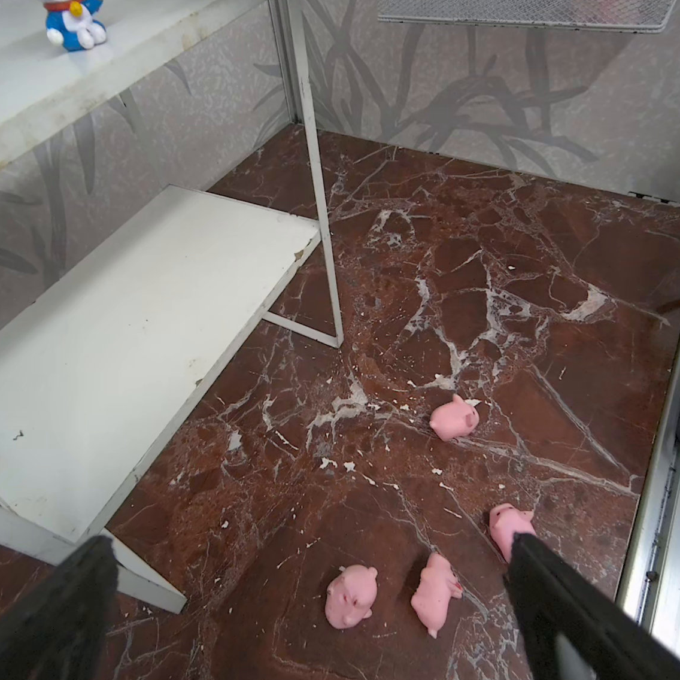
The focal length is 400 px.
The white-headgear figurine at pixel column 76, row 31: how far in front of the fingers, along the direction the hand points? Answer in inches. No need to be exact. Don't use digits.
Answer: Six inches.
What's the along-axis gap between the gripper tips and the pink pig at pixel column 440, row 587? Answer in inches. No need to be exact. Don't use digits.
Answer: Five inches.
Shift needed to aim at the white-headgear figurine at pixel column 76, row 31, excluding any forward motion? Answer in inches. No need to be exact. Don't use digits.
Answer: Left: four inches, up: five inches.
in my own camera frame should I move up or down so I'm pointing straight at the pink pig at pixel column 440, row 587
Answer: Down.
